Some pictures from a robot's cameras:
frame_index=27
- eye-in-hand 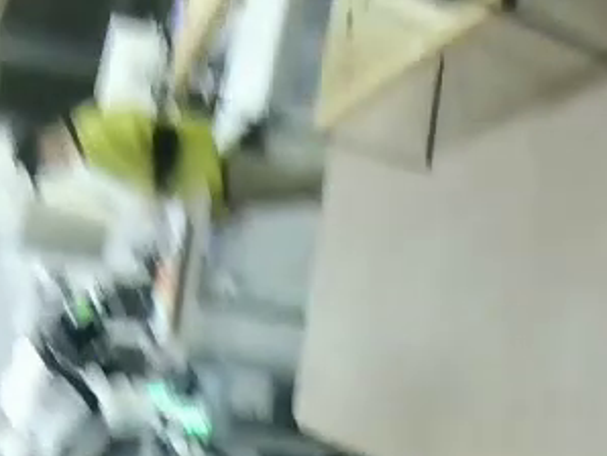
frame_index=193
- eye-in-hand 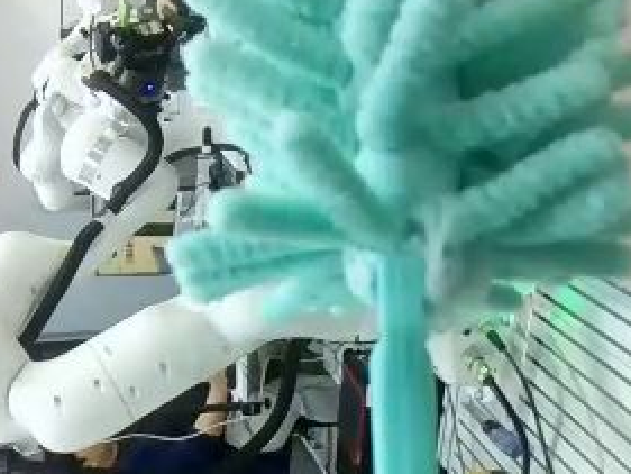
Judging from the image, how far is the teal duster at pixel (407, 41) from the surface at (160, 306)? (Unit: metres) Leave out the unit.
0.85
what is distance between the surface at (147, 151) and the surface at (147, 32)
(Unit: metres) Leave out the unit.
0.16
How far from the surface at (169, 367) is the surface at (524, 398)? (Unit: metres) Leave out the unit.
0.44
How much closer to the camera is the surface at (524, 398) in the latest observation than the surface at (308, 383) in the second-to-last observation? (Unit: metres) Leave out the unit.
0.19
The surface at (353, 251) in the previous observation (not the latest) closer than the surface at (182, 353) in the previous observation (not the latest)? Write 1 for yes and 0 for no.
1
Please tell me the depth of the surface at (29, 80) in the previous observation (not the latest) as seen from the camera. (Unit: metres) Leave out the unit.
5.93
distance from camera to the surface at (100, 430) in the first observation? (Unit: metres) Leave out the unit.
1.11
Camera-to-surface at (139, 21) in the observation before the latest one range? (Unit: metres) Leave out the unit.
5.99
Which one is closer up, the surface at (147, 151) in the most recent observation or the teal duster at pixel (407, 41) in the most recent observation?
teal duster at pixel (407, 41) in the most recent observation
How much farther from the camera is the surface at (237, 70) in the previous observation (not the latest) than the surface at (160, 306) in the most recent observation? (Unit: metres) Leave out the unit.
1.41
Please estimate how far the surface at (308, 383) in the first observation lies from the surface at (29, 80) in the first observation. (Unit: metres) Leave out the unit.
5.52
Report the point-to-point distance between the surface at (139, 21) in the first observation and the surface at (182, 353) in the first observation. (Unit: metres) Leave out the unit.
4.32
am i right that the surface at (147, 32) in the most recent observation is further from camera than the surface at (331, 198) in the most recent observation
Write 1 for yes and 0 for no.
1
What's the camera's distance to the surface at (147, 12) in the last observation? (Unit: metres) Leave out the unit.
1.04
